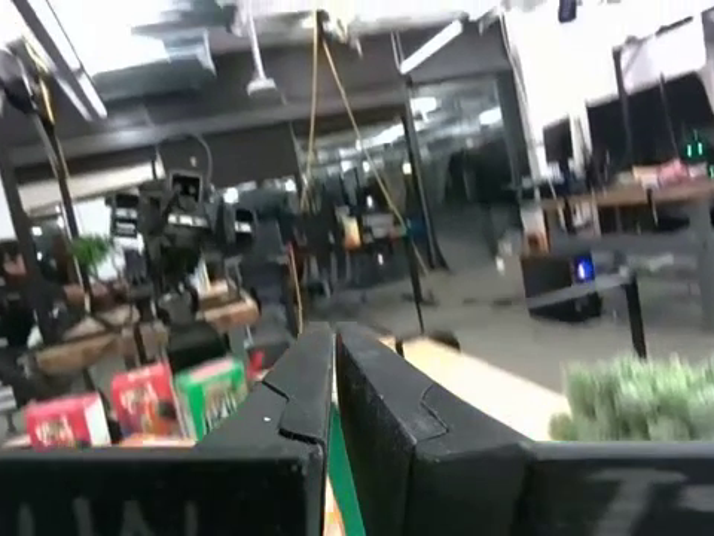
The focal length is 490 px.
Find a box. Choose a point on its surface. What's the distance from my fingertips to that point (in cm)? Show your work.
Where the fingertips would meet: at (340, 349), depth ≈ 10.9 cm
Box: at (67, 423), depth ≈ 54.6 cm
Forward = object depth - fingertip depth = 54.6 - 10.9 = 43.7 cm
Right of the fingertips ≈ -26.4 cm
Down from the fingertips ≈ 15.9 cm
Total distance = √(forward² + right² + down²) = √(43.7² + (-26.4)² + 15.9²) = 53.5 cm
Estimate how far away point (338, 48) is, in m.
4.254
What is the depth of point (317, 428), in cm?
6.3
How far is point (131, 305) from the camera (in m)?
2.387
